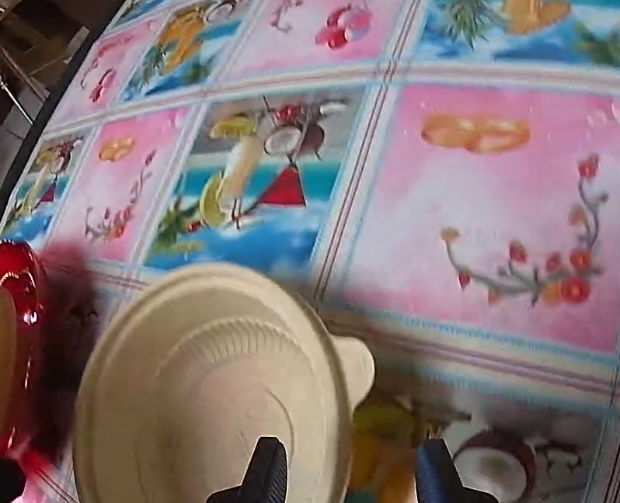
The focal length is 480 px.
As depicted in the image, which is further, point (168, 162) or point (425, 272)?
point (168, 162)

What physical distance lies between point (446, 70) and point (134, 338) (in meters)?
0.217

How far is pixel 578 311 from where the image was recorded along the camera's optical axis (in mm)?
167

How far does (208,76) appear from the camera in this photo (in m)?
0.357

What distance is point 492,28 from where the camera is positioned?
246 millimetres

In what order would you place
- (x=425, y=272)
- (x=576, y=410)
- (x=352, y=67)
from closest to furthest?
(x=576, y=410) → (x=425, y=272) → (x=352, y=67)

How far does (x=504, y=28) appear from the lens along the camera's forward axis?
243 millimetres

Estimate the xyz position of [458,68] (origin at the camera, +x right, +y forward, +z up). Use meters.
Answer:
(0.080, 0.245, 0.105)

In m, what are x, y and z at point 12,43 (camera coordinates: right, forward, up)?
(-1.508, 1.924, 1.119)

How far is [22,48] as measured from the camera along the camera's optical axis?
6.488 ft

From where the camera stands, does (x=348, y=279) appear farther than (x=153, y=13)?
No

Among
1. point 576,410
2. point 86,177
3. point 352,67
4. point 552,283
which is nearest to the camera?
point 576,410

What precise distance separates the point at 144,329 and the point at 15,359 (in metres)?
0.119

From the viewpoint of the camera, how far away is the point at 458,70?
24.4cm

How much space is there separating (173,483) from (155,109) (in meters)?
0.296

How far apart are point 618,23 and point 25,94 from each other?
8.142 ft

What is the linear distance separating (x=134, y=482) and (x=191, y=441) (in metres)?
0.037

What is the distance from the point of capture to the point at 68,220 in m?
0.382

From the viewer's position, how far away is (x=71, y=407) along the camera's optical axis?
0.940 feet

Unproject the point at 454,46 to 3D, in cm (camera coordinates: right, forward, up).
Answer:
(8.1, 25.3, 12.2)

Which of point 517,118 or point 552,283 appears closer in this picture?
point 552,283

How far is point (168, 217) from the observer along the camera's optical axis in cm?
30.7

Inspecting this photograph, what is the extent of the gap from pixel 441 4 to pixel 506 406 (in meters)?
0.248
